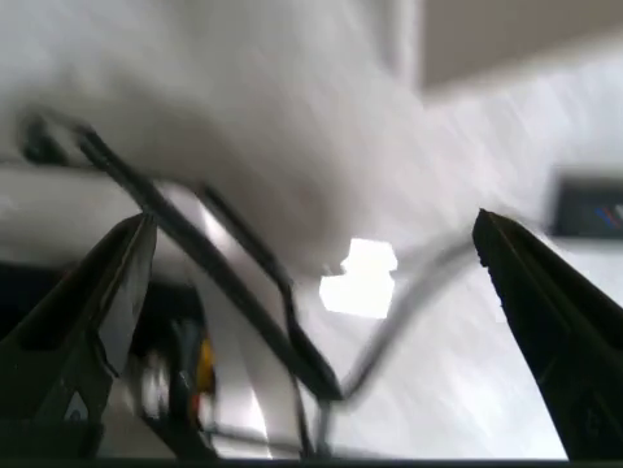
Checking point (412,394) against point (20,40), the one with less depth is point (20,40).
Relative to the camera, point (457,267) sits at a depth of 69.6 cm.
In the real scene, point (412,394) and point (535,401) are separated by 21.6 cm, point to point.
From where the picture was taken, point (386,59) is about 62.8 cm away.
